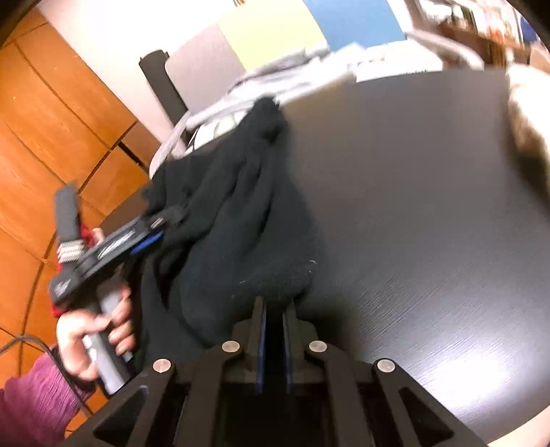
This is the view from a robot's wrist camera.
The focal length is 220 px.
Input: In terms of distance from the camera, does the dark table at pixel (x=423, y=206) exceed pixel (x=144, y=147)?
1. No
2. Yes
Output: 1
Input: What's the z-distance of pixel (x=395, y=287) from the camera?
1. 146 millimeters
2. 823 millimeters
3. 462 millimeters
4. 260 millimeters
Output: 1
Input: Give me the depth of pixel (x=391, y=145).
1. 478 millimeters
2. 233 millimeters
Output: 2
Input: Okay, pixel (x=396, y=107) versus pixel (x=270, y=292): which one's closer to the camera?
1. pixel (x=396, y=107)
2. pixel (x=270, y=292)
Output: 2
